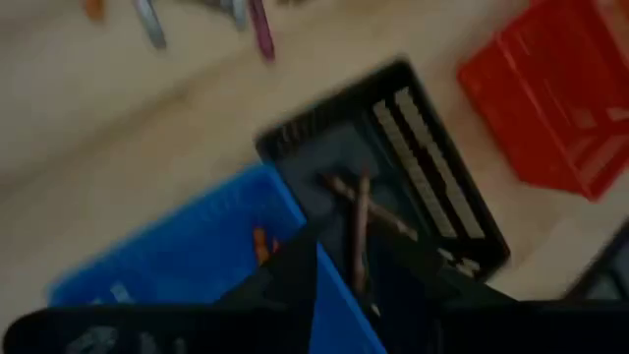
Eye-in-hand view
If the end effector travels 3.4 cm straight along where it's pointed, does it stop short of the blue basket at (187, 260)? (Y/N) Y.
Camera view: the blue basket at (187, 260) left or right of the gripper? Left for the blue basket at (187, 260).
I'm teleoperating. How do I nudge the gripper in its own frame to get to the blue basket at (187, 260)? It's 9.4 cm left, 6.3 cm down and 7.7 cm forward in the gripper's frame.
